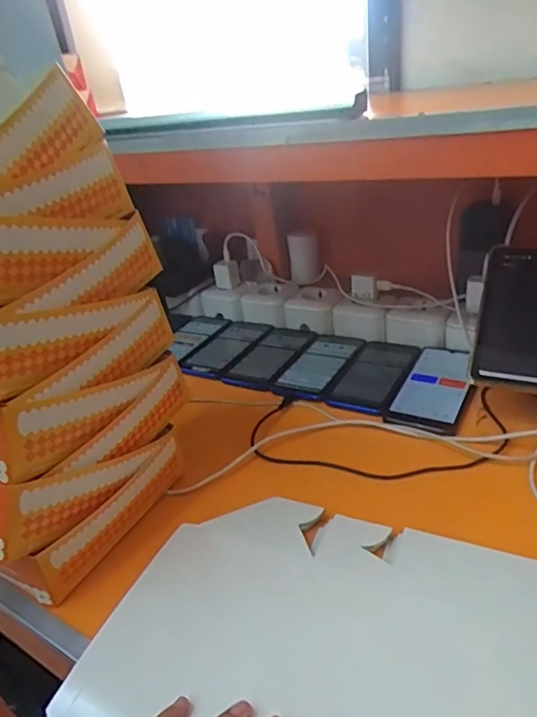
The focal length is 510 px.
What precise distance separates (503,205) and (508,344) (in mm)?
241

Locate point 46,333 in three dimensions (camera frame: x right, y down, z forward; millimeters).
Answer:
(-158, -18, 365)

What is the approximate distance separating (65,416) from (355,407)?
0.334m

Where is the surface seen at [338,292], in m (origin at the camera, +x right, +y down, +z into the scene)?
(0.111, -0.104, 0.814)

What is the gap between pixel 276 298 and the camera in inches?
32.08

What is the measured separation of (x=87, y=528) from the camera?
1.351ft

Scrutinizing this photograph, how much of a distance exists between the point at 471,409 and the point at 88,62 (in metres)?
0.909

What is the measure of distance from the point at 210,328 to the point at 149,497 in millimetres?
404

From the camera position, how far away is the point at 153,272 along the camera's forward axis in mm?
463

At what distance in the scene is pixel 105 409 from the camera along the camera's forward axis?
0.413 meters

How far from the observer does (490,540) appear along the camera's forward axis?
40.8cm

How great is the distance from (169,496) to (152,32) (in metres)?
1.125

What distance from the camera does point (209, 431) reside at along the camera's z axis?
602 millimetres

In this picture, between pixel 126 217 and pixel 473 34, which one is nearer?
pixel 126 217

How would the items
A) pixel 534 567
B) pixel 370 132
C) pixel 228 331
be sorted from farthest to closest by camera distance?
pixel 228 331 → pixel 370 132 → pixel 534 567

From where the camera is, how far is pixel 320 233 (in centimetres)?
84.8

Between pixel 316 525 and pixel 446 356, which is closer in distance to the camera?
pixel 316 525

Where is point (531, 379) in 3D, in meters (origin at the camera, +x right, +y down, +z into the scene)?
(0.271, 0.021, 0.527)

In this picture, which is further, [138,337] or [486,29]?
[486,29]

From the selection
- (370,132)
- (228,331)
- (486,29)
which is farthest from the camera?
(228,331)

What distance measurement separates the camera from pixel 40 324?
1.173 feet

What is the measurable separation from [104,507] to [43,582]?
68 millimetres

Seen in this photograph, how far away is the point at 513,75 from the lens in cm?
64.6
